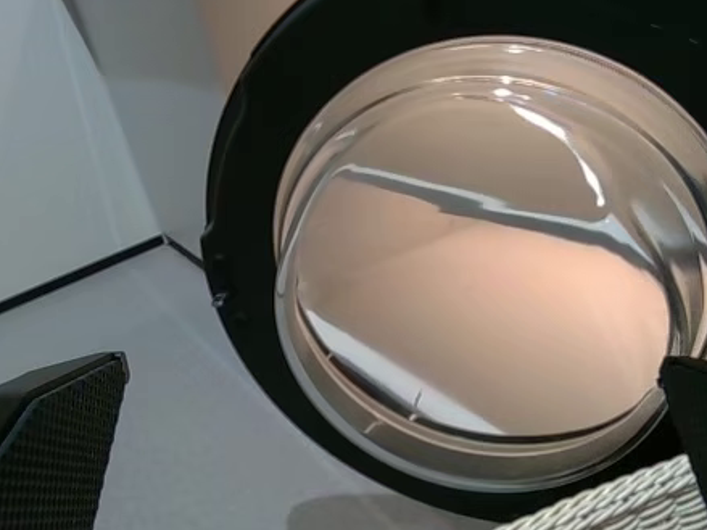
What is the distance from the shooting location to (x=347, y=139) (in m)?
0.367

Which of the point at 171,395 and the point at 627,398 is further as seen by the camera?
the point at 171,395

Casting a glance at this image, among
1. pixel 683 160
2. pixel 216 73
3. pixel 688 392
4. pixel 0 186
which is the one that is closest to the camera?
pixel 688 392

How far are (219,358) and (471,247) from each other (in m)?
0.879

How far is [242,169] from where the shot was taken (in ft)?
1.386

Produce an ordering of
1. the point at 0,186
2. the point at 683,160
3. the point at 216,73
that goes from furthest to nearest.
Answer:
the point at 0,186, the point at 216,73, the point at 683,160

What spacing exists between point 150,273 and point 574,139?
1.430 m

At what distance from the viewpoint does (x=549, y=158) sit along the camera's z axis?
33.7cm

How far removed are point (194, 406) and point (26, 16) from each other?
973 millimetres

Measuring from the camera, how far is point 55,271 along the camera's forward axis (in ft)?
5.380

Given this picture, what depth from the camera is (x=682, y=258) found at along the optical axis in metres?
0.339

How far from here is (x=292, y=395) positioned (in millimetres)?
499

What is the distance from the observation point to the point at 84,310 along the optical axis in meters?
1.496

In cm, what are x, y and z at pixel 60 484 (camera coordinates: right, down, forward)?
(-4.1, 3.1, 8.5)

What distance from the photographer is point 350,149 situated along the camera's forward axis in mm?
365

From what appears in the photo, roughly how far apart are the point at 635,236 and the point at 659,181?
3.0 centimetres

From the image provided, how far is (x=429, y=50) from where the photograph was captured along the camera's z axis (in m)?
0.346

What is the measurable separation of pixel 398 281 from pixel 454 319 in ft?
0.141

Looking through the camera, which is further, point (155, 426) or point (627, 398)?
point (155, 426)

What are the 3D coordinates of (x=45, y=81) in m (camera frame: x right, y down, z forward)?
(-0.715, -0.427, 1.467)

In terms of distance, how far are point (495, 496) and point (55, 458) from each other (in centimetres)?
38.0

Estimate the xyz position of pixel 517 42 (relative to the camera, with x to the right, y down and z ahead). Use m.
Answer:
(0.081, -0.110, 0.326)

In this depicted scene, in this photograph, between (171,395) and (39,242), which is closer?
(171,395)
